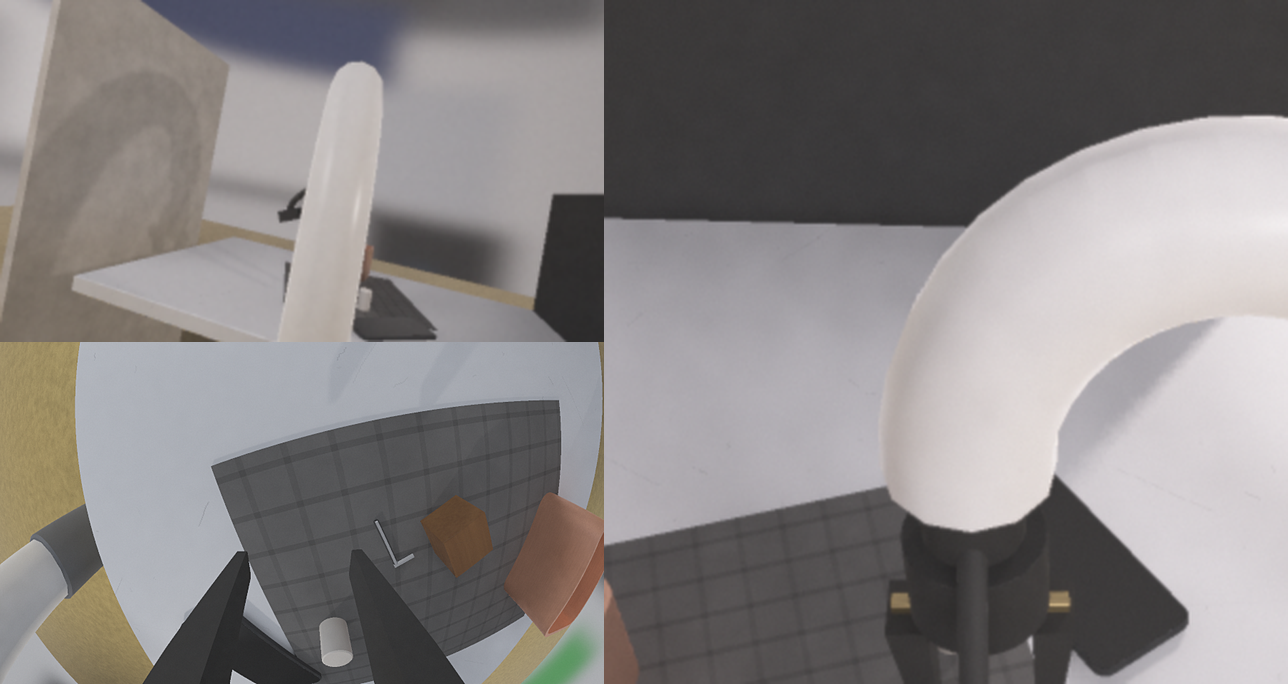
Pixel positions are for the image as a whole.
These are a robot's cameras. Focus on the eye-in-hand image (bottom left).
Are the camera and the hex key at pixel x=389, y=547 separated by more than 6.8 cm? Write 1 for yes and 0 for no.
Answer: 1
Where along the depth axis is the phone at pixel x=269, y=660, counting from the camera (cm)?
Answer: Approx. 20.3 cm.
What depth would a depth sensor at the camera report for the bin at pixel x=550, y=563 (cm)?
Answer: Approx. 12.9 cm.
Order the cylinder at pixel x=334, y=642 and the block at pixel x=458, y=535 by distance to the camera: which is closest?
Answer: The block.
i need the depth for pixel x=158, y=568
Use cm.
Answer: Approx. 17.5 cm.
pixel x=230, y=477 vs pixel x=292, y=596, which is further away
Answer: Pixel x=292, y=596.
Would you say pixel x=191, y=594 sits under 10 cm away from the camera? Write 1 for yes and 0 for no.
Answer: 0
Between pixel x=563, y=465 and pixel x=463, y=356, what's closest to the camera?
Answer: Pixel x=463, y=356.
